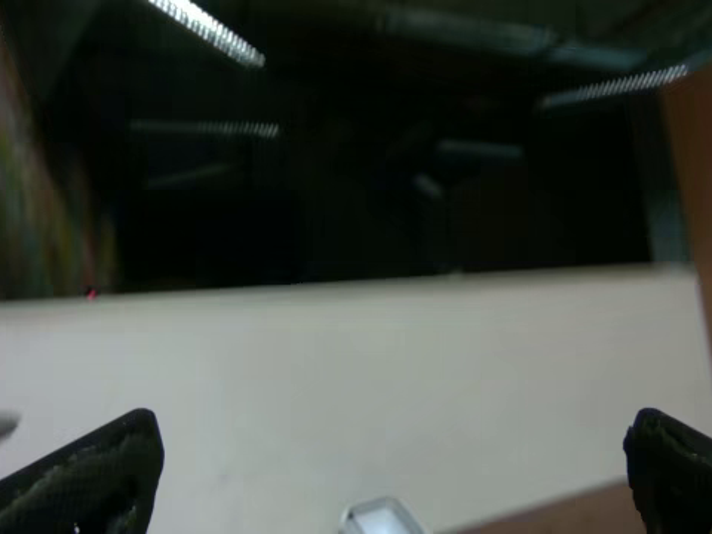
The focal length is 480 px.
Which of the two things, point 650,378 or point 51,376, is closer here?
point 51,376

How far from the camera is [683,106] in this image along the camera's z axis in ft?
3.030

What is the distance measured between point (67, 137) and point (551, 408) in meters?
0.814

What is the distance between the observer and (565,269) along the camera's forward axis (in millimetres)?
827

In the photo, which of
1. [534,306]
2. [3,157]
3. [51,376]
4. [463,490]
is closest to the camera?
[51,376]

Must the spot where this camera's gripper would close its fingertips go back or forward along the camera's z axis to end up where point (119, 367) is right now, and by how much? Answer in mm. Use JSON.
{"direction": "forward", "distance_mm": 484}

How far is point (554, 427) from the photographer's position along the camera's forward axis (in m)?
0.777

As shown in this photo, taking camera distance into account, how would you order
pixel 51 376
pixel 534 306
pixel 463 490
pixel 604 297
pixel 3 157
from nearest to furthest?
pixel 51 376 < pixel 3 157 < pixel 463 490 < pixel 534 306 < pixel 604 297

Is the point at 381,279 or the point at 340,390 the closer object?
the point at 340,390

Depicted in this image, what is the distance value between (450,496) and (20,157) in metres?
0.734

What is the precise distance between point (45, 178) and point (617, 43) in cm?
107.0

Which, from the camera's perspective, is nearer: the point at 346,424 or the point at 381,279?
the point at 346,424

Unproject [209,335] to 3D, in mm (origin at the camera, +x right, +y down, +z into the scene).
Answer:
(-181, 86, 616)

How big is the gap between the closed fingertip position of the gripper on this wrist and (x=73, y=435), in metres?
0.581

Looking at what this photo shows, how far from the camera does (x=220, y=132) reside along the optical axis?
2.297 ft

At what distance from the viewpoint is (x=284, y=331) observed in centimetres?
64.6

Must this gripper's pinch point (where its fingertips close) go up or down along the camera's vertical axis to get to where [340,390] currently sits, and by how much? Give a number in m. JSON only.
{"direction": "down", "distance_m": 0.135}

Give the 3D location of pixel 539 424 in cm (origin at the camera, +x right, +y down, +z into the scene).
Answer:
(30.0, 25.9, 76.7)

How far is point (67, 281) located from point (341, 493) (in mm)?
440

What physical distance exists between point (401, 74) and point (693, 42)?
27.21 inches

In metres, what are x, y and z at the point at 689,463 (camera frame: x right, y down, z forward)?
(0.053, 0.031, 0.072)

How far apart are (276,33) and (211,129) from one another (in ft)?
0.622

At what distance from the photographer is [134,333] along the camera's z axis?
588 mm

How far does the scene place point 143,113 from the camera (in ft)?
2.209

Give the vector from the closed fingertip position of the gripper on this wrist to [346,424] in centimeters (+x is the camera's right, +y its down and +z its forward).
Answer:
(-1.8, 18.2, 56.5)

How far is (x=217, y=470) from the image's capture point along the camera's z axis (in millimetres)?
599

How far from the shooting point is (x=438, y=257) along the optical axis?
0.765m
